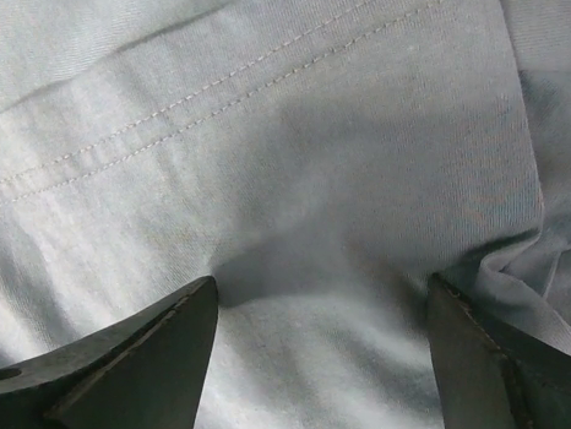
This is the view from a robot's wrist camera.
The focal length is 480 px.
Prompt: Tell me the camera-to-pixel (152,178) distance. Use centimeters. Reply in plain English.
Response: Its depth is about 14.6 centimeters.

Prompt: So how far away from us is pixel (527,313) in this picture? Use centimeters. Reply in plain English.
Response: Approximately 12.6 centimeters.

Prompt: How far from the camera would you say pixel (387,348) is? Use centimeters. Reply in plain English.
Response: The camera is 14.8 centimeters from pixel (387,348).

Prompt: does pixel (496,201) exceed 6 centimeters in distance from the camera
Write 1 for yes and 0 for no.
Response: 1

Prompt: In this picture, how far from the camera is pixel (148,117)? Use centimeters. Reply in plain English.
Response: It's 14.1 centimeters away.

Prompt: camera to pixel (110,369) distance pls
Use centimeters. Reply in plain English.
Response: Estimated at 8.3 centimeters.

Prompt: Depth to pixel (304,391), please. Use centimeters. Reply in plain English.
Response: The camera is 16.0 centimeters from pixel (304,391).

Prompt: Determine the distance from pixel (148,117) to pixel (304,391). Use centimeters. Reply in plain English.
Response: The distance is about 9.9 centimeters.

